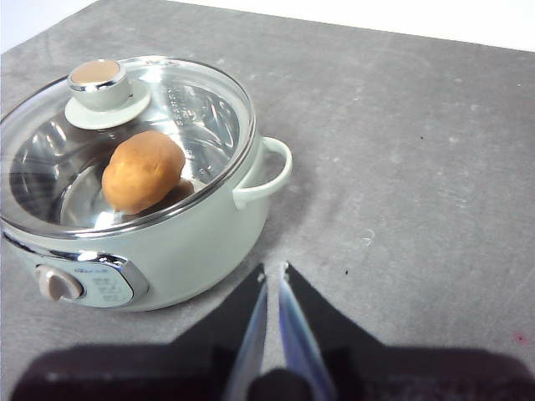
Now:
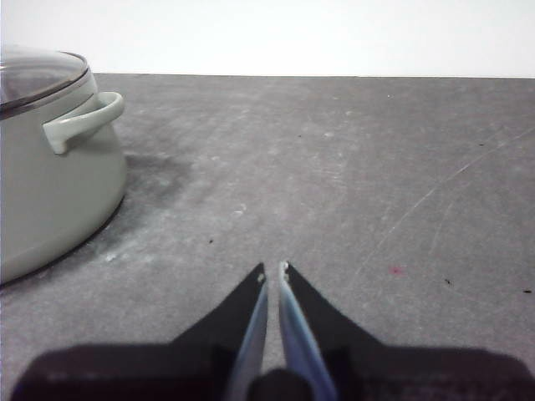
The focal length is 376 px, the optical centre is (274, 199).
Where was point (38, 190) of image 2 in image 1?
[222, 240]
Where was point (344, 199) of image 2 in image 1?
[472, 239]
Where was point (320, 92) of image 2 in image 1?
[441, 67]
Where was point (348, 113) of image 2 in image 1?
[473, 107]
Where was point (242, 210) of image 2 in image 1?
[371, 238]
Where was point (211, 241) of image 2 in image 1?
[346, 272]
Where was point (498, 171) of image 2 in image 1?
out of view
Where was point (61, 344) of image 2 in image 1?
hidden
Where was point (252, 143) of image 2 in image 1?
[372, 142]
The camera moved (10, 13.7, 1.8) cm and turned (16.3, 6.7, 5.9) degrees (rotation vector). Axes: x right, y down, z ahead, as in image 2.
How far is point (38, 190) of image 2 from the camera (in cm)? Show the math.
Same point in image 1: (222, 240)
Lens distortion: small
With the camera's turn undone = (222, 240) rotated by (-16.3, -6.7, -5.9) degrees = (181, 366)
Disparity in y = 366 - 190 = 176 px
Pixels from centre = 366 - 199 = 167 px
Depth = (focal length * move down - pixels from centre * move ahead) / disparity = (376 * 13.7 - 167 * 1.8) / 176 = (5151.2 - 300.6) / 176 = 4850.6 / 176 = 27.6 cm
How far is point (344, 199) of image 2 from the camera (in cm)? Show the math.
Same point in image 1: (472, 239)
Lens distortion: small
With the camera's turn undone = (472, 239) rotated by (-16.3, -6.7, -5.9) degrees = (438, 329)
Disparity in y = 329 - 199 = 130 px
Pixels from centre = 329 - 199 = 130 px
Depth = (focal length * move down - pixels from centre * move ahead) / disparity = (376 * 13.7 - 130 * 1.8) / 130 = (5151.2 - 234) / 130 = 4917.2 / 130 = 37.8 cm
